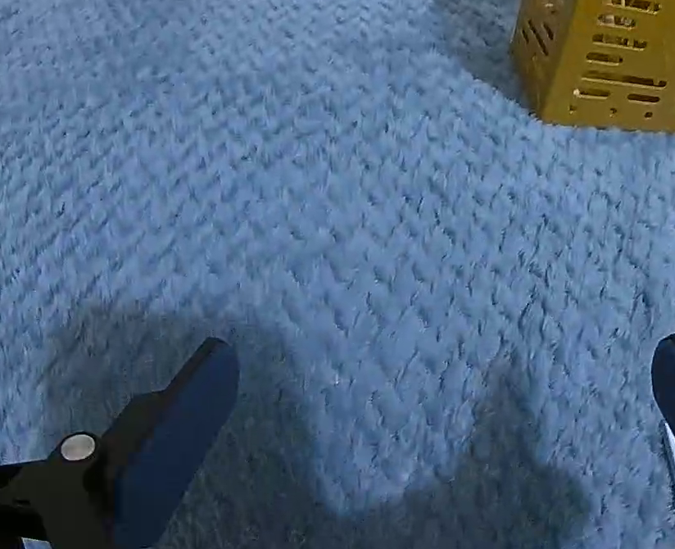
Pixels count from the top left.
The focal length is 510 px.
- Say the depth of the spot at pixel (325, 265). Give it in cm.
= 19.2
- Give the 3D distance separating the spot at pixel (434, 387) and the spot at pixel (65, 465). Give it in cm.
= 11.9
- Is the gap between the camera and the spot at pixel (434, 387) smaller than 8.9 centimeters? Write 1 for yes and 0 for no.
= 0
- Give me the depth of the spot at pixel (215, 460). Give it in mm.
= 154
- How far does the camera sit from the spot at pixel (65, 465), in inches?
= 2.9
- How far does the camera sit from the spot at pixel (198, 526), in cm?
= 14.2
